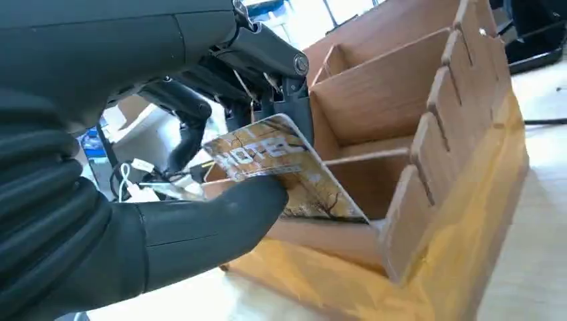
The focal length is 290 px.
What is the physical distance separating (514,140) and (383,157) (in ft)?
0.433

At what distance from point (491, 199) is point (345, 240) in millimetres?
97

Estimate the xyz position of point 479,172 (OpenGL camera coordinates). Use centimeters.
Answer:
(9.2, -0.3, -13.8)

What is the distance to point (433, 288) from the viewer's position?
0.320 feet

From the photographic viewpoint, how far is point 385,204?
5.10 inches

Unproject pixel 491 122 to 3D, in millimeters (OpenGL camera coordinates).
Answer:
(110, 24, -156)

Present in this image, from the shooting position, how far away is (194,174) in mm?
554

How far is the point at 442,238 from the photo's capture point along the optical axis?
10.6 cm

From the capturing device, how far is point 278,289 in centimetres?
20.2

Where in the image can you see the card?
[281, 171]

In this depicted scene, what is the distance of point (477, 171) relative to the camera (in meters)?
0.136

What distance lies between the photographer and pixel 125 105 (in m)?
0.895

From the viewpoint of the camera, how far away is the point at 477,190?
135 millimetres

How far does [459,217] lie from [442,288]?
0.103 ft
